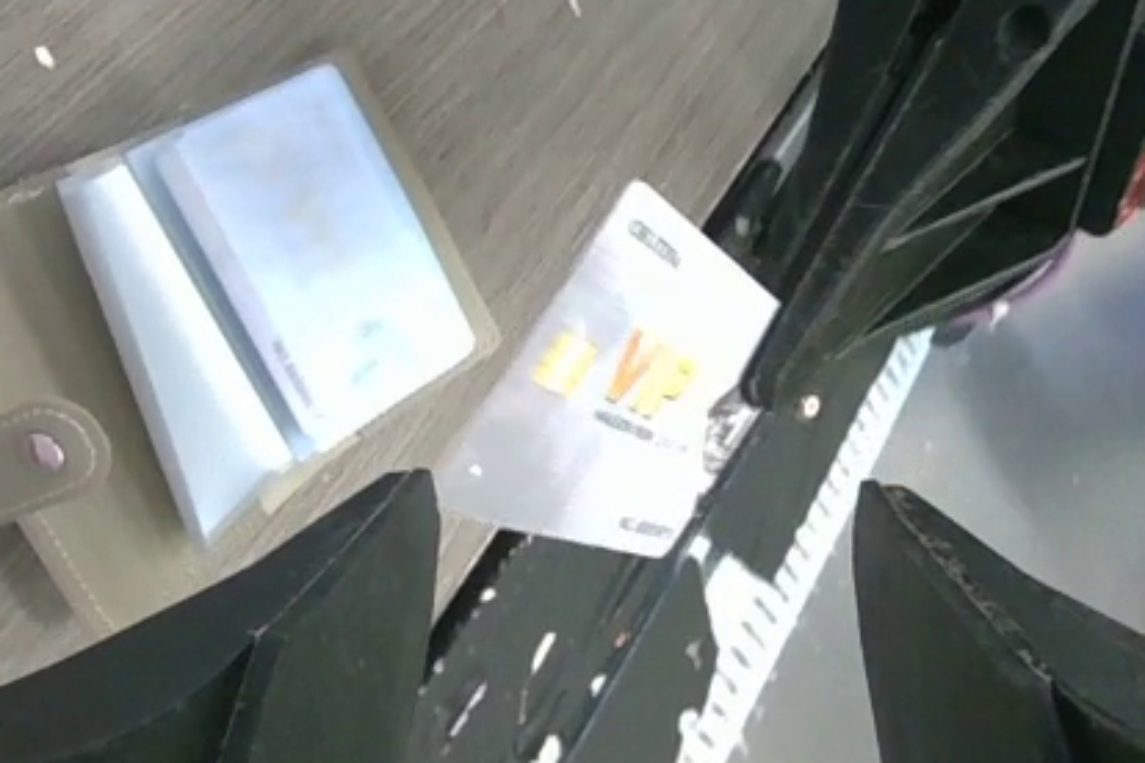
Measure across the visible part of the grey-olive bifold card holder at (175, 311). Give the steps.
True size ≈ 10.3 cm
Edge pixels: (94, 157), (272, 513)
Apparent size = √((272 - 94)² + (513 - 157)²) = 398 px
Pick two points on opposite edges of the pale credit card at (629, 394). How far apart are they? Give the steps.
True size ≈ 5.5 cm
Edge pixels: (536, 536), (723, 252)
Apparent size = √((723 - 536)² + (536 - 252)²) = 340 px
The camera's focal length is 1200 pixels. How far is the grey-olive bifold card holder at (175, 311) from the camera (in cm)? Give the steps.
Depth = focal length · true size / apparent size = 1200 · 10.3 / 398 = 31.1 cm
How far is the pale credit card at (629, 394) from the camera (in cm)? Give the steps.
Depth = focal length · true size / apparent size = 1200 · 5.5 / 340 = 19.4 cm
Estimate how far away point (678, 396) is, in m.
0.204
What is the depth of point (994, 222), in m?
0.247
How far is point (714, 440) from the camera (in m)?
0.222
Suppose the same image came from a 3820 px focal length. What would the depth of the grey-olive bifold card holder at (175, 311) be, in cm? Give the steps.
Depth = focal length · true size / apparent size = 3820 · 10.3 / 398 = 98.9 cm
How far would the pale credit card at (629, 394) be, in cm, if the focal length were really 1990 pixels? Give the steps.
Depth = focal length · true size / apparent size = 1990 · 5.5 / 340 = 32.2 cm
